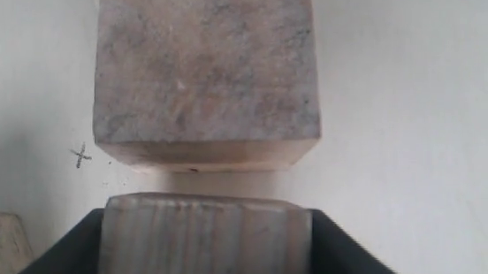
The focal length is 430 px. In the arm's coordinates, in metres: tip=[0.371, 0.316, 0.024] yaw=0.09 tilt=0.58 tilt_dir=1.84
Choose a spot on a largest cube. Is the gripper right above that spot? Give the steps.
Largest cube: pixel (206, 79)
Where the gripper would land: (201, 235)
Error right in the picture ~ 0.002 m
Error up in the picture ~ 0.041 m
Picture right, in the arm's axes = (cos(yaw), sin(yaw)) = (cos(0.09), sin(0.09)) = (0.996, 0.090)
Picture up, in the arm's axes = (-sin(yaw), cos(yaw)) = (-0.090, 0.996)
Move = error right * picture right + error up * picture up = 0.002 * (0.996, 0.090) + 0.041 * (-0.090, 0.996) = (-0.002, 0.041) m
Target = tip + move = (0.371, 0.316) + (-0.002, 0.041) = (0.369, 0.357) m
Length of the move = sqrt((-0.002)**2 + 0.041**2) = 0.041 m
Lined up (within 0.02 m)? 0.041 >= 0.02, so no
